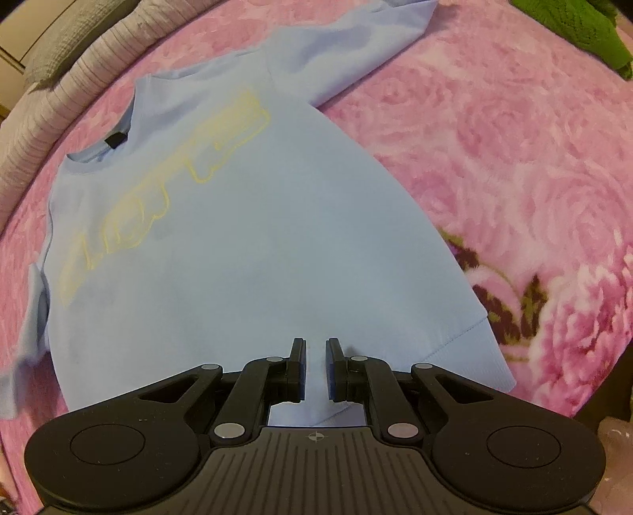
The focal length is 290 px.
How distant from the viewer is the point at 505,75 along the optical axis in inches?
8.88

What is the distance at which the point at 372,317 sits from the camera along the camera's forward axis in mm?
191

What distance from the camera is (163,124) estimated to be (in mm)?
323

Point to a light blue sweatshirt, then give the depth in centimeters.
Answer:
(237, 237), 24.4 centimeters

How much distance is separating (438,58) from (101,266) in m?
0.468

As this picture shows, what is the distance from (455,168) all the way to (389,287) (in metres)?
0.122

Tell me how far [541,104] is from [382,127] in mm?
188

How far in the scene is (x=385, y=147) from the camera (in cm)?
23.9

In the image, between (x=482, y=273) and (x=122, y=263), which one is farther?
(x=122, y=263)

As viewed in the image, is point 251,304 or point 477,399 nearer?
point 477,399

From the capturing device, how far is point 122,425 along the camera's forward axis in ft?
0.168

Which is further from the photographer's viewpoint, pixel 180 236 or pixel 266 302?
pixel 180 236

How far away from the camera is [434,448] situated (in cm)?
5.0

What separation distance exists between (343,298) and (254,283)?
7.2cm

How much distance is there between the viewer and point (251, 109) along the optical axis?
0.916 feet

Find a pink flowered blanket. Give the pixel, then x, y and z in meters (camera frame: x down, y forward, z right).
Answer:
[494,158], at (-0.104, 0.210, 0.155)

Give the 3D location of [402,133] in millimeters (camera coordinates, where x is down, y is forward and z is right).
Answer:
(-130, 238, 76)

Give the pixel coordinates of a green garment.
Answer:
[573,23]

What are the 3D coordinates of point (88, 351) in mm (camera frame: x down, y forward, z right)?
(88, 259, -271)

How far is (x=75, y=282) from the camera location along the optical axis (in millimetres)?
295
